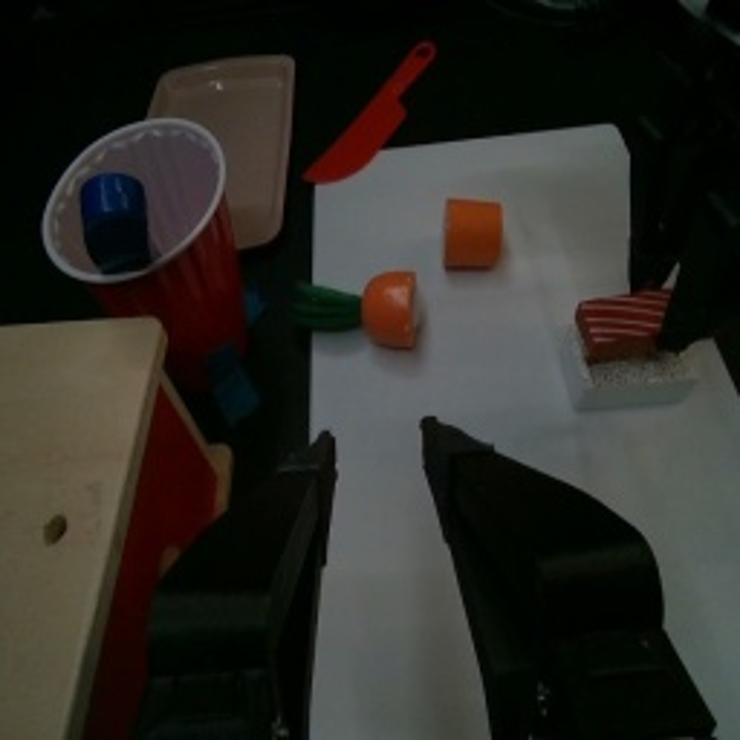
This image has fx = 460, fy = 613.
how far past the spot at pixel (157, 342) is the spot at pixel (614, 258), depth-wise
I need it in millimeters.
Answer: Around 134 mm
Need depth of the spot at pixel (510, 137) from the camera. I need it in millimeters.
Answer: Around 401 mm
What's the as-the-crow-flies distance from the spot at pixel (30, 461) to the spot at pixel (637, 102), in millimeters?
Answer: Around 492 mm
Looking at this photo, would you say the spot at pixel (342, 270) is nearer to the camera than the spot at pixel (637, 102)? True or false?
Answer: True
